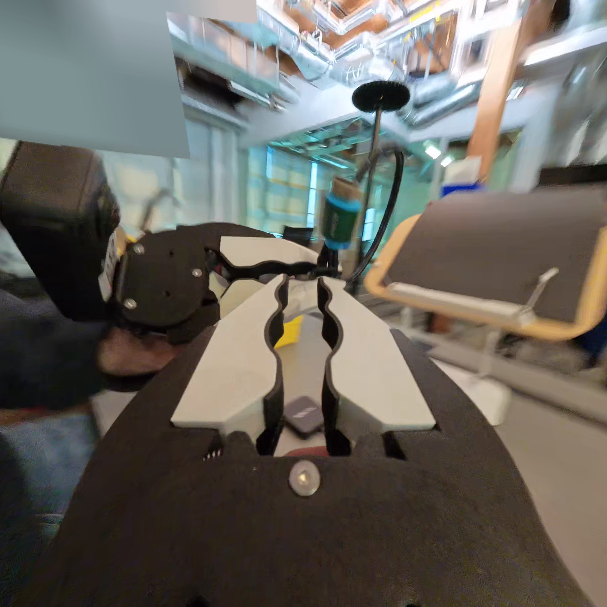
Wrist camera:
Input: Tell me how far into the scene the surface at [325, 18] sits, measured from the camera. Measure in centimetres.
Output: Estimated at 254.1 centimetres.
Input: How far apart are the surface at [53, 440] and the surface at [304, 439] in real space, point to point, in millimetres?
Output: approx 302 millimetres
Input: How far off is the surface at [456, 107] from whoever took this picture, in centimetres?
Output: Close to 314.7 centimetres.
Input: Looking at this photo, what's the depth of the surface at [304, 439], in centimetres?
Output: Roughly 33.7 centimetres.
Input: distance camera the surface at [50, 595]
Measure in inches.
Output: I'd estimate 1.5 inches.
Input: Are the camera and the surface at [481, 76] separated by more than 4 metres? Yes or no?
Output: no
